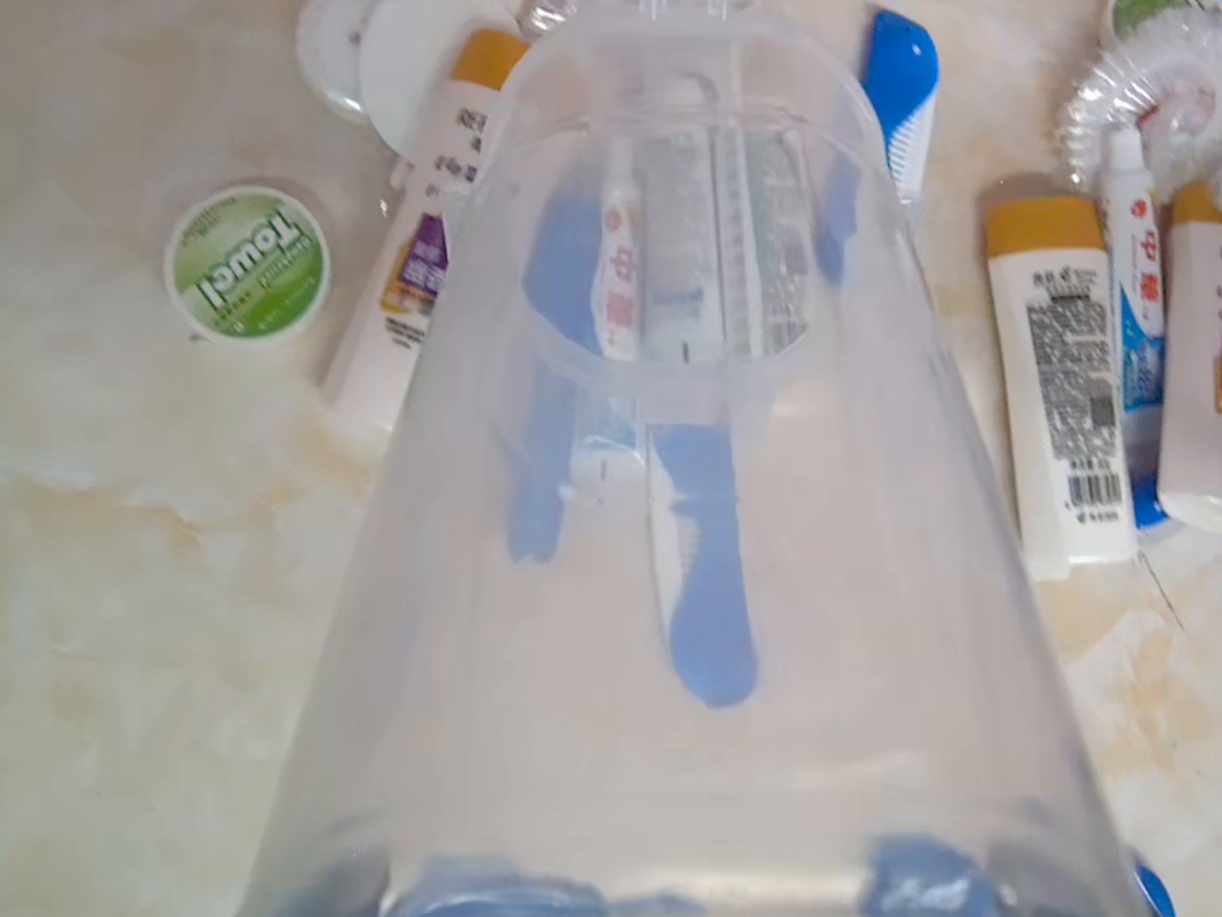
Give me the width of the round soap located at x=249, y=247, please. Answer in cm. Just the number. 5
